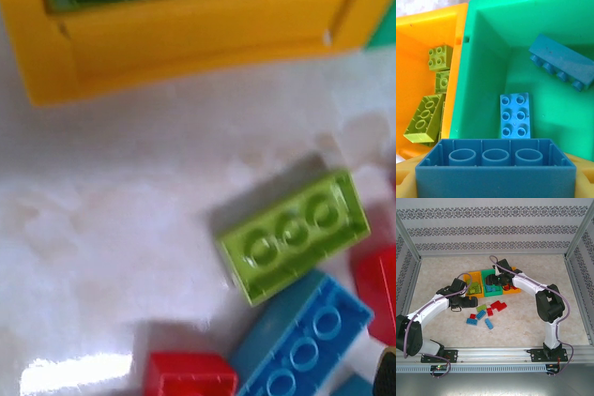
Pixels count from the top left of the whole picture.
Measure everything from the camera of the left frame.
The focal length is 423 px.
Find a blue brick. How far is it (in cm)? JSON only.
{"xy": [304, 347], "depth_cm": 17.8}
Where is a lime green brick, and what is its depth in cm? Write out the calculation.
Position in the image: (293, 236)
Edge pixels: (276, 200), (314, 266)
Size in the image = sqrt((314 - 276)**2 + (266 - 200)**2) = 76 px
Actual size ~ 3.3 cm
Depth = focal length * actual size / size in the image = 423 * 3.3 / 76 = 18.4 cm
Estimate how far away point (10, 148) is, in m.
0.156
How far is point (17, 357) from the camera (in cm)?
16.6
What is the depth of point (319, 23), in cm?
13.7
